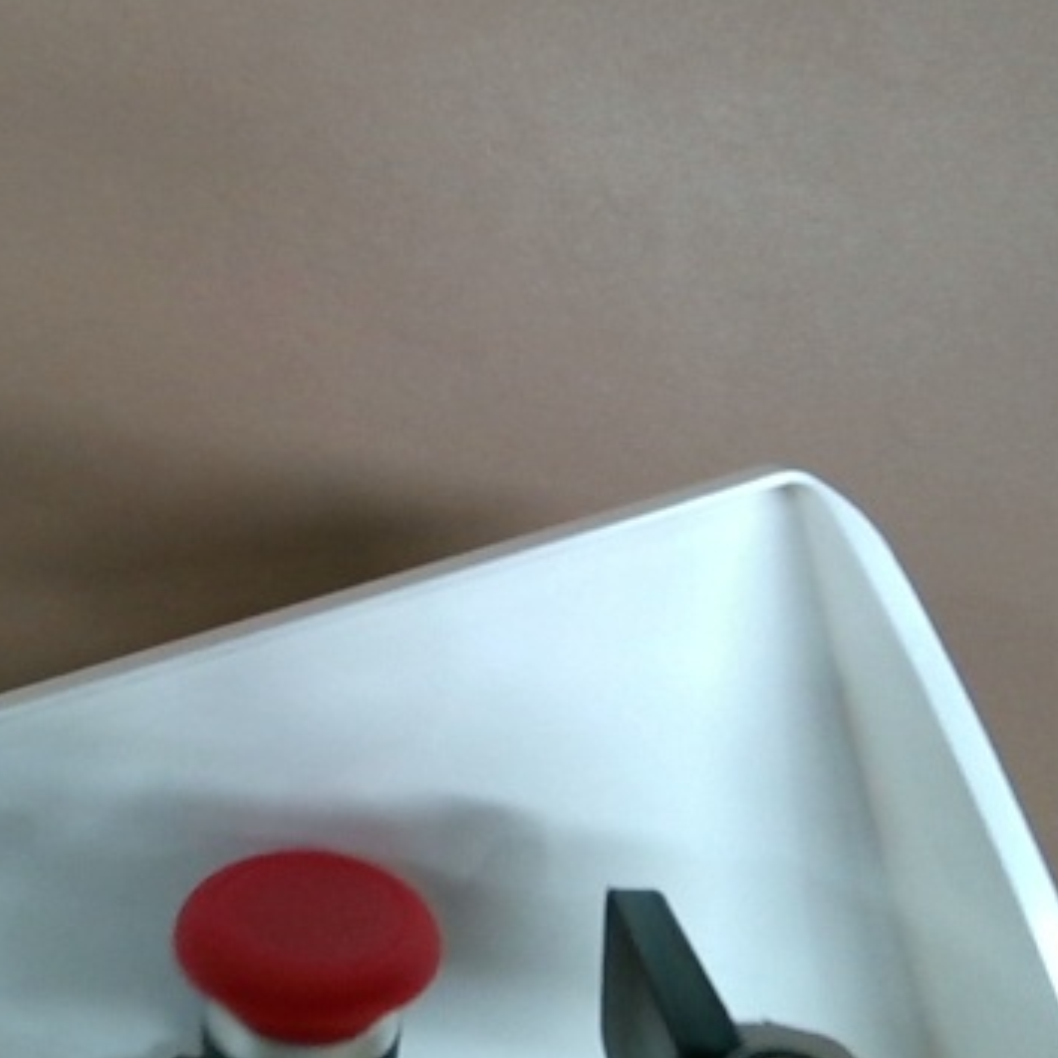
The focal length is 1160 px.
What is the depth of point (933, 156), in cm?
31.3
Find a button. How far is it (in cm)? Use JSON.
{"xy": [303, 954], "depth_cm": 16.9}
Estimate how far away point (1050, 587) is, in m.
0.332
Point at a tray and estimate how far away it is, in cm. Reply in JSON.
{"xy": [835, 736], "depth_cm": 18.6}
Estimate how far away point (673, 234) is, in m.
0.319
